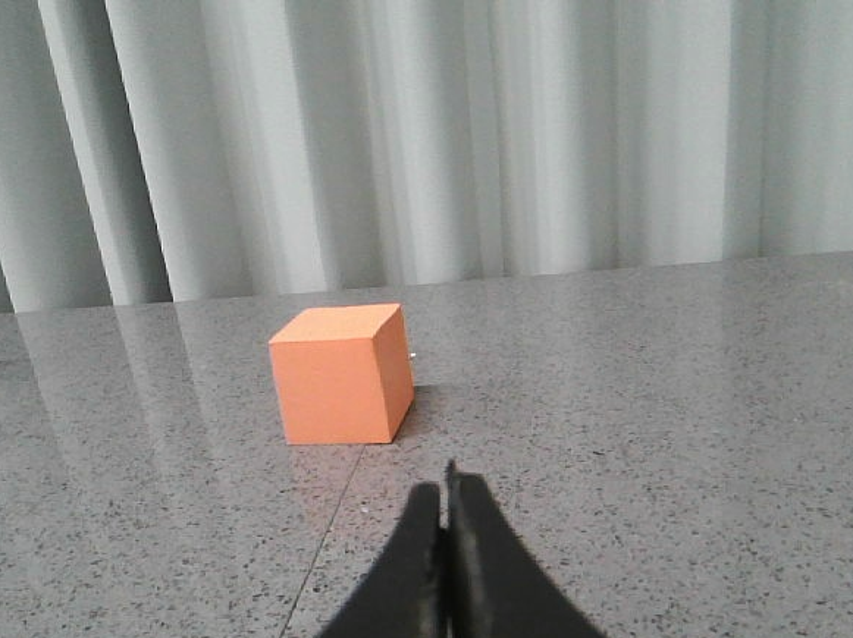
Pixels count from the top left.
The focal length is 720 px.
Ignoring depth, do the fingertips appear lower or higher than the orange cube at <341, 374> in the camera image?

In the camera image, the fingertips appear lower than the orange cube at <341, 374>.

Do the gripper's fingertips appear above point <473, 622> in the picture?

Yes.

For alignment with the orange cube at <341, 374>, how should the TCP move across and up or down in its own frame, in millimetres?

It's 55 millimetres to the left and 84 millimetres down in the gripper's frame.

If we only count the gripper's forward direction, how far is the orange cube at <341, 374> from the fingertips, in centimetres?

That'd be 25.5 centimetres.

